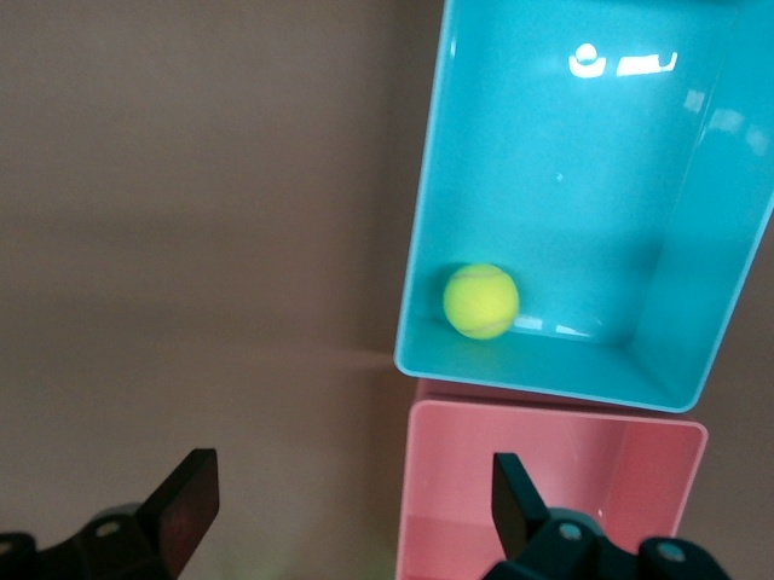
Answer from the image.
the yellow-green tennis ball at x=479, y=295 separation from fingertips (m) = 0.240
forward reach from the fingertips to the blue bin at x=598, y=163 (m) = 0.249
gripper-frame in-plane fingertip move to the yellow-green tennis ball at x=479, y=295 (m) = right: 0.086 / up: 0.031
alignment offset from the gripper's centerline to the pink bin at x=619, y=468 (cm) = right: 25.0 / down: 15.8
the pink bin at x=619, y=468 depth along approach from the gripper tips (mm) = 296
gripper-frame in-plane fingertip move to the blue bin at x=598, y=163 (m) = right: 0.190 / up: 0.141
